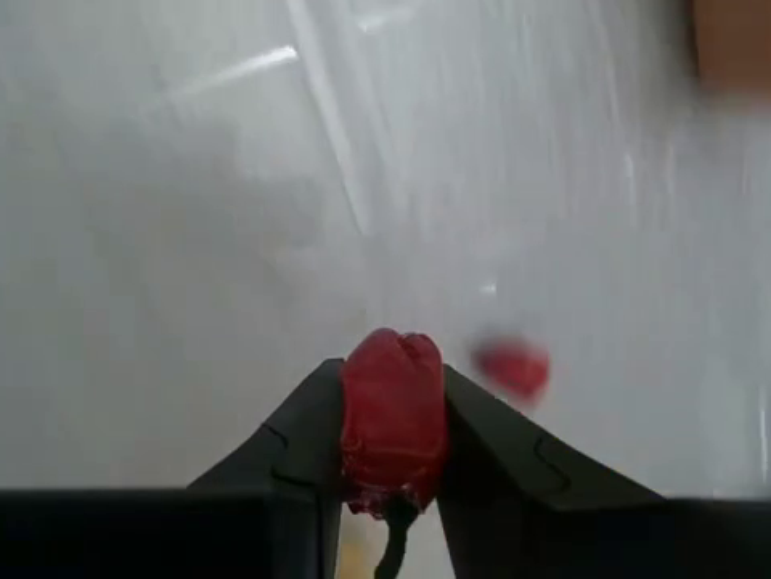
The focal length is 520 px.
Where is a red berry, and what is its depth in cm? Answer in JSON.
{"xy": [392, 415], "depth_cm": 7.8}
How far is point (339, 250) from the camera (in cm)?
24.5
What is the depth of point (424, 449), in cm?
7.6
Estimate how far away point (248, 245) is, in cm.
23.3
